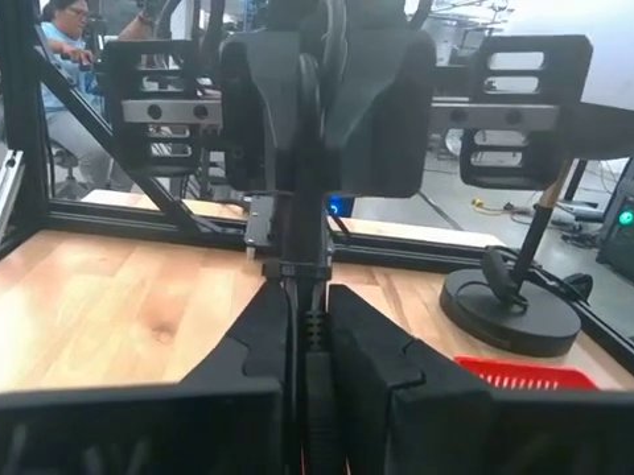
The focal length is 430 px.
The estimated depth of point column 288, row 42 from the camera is 151mm.
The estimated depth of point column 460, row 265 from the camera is 645mm.
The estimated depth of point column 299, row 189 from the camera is 111mm.
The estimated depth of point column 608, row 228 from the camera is 3443mm.
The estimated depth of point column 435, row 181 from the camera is 4342mm.
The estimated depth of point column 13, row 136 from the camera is 511mm.
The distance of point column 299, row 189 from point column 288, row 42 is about 70mm.
